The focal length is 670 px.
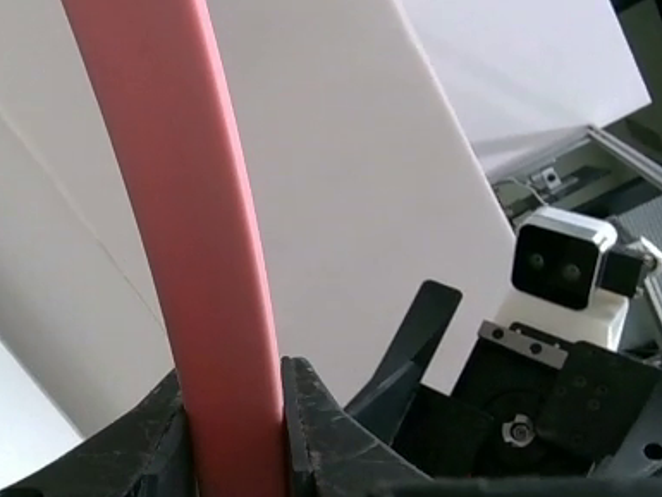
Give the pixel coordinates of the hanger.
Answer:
(212, 217)

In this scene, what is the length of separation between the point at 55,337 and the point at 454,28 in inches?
58.87

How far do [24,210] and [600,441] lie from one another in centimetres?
64.8

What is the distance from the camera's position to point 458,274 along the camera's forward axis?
0.77 m

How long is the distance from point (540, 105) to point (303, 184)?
4.916 feet

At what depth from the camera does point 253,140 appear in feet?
2.34

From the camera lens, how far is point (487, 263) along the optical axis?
0.77 metres

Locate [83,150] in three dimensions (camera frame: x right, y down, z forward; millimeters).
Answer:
(-268, -106, 715)

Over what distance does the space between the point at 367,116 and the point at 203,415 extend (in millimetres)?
631

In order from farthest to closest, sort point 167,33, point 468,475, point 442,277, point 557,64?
point 557,64 → point 442,277 → point 468,475 → point 167,33

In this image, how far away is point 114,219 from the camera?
2.434ft

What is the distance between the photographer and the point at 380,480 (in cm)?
7.8

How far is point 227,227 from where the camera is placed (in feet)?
0.30

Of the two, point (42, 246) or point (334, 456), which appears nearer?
point (334, 456)

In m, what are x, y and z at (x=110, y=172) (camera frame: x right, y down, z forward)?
(-0.241, -0.083, 0.723)

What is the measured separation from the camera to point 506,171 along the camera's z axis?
211.7cm

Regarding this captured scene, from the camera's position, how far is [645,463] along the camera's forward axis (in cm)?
27.4

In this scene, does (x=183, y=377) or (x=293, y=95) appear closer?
(x=183, y=377)
